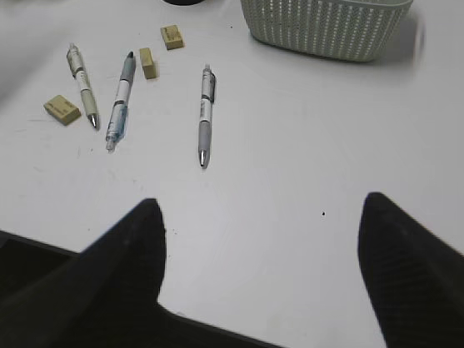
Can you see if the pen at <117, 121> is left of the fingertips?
yes
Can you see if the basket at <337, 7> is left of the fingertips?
no
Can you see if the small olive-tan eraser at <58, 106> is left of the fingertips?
yes
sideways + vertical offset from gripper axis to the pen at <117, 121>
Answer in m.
0.149m to the left, 0.089m down
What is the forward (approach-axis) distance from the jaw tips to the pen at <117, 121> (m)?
0.306m
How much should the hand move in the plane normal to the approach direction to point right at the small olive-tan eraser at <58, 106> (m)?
0.211m to the left, 0.075m down
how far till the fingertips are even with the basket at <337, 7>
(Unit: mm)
353mm
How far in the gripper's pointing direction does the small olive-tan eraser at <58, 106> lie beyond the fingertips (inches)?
12.4in
